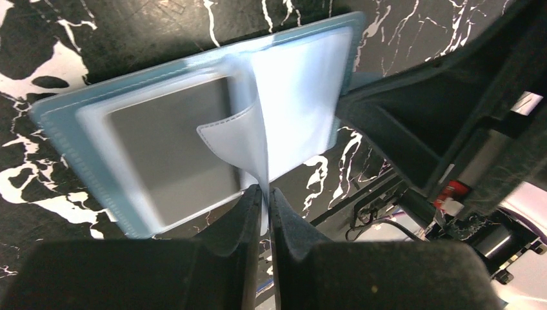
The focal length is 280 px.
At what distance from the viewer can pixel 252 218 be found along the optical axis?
103 mm

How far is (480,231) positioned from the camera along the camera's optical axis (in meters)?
0.309

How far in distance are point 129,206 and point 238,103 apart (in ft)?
0.259

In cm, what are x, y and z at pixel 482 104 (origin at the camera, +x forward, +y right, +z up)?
(10.4, 8.1, 2.0)

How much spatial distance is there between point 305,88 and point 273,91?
0.022 meters

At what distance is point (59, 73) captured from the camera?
9.8 cm

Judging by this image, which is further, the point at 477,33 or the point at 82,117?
the point at 477,33

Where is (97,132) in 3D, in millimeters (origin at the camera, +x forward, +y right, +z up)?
(112, -70, 10)

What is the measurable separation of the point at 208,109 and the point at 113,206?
6.9cm

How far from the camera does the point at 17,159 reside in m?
0.109

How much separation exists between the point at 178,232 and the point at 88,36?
138 mm

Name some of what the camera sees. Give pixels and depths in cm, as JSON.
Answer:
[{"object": "card holder", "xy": [78, 139], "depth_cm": 11.0}, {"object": "grey card", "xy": [164, 155], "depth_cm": 13.7}, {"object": "pale translucent sleeve page", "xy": [249, 139], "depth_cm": 15.7}]

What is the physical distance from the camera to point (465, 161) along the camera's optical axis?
0.114 metres

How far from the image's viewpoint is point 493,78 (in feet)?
0.334

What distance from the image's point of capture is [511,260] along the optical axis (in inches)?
11.25

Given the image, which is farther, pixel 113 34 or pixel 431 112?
pixel 431 112

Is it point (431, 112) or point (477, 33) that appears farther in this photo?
point (477, 33)

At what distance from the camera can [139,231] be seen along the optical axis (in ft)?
0.525
